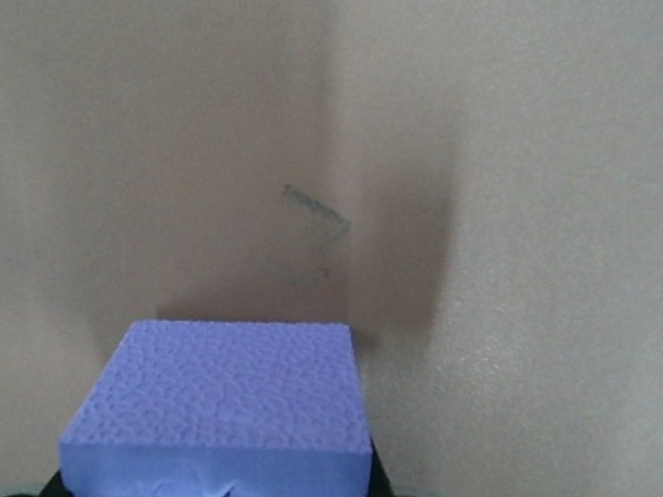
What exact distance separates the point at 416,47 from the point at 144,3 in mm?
70

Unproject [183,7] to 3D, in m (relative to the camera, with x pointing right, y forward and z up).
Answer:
(-0.038, 0.151, 0.061)

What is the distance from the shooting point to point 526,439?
0.18m

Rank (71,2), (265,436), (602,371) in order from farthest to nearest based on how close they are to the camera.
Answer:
(602,371) > (71,2) > (265,436)

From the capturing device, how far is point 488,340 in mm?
171

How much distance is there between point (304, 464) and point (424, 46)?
102mm

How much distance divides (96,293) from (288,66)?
0.277 ft

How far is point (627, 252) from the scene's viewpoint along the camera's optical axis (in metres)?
0.16

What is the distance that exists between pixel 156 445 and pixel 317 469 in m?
0.03

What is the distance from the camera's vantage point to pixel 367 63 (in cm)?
15.3

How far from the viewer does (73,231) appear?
16.8 centimetres

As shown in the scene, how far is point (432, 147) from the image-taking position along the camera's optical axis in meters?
0.16

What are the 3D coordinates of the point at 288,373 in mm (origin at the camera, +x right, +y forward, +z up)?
(-10, 138, -28)

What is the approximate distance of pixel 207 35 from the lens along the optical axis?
0.15 meters

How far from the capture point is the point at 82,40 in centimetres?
15.4

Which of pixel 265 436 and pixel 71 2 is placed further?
pixel 71 2

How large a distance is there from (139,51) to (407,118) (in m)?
0.07

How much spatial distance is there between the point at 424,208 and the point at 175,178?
0.219ft

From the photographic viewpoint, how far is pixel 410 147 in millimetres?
158

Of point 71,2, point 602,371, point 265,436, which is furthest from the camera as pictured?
point 602,371

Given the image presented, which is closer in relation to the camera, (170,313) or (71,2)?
(71,2)

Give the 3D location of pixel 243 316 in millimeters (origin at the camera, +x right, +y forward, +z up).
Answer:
(-25, 172, -19)

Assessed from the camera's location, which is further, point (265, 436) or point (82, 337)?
point (82, 337)
